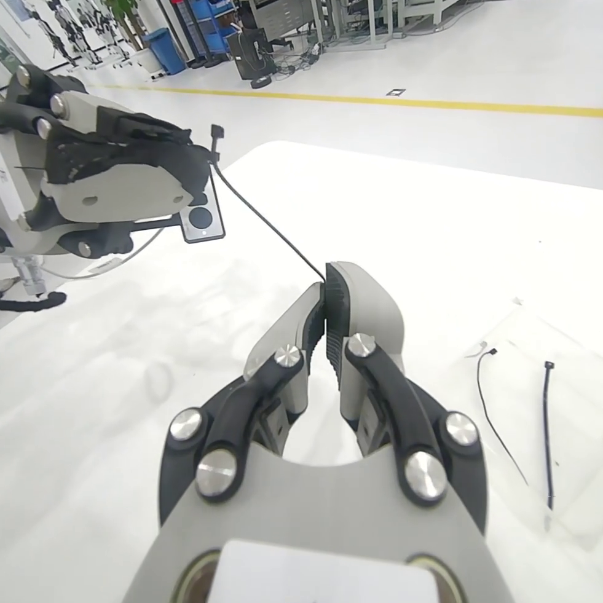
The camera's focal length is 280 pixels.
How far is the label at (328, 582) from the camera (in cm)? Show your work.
Real span ≈ 3.4 cm
Edges: (213, 582), (434, 582)
Span in pixels = 434 − 213 = 221 px
Depth = focal length × real span / span in pixels = 280 × 3.4 / 221 = 4.3 cm
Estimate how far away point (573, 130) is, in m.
1.45
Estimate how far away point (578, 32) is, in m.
2.16
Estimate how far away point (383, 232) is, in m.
0.34
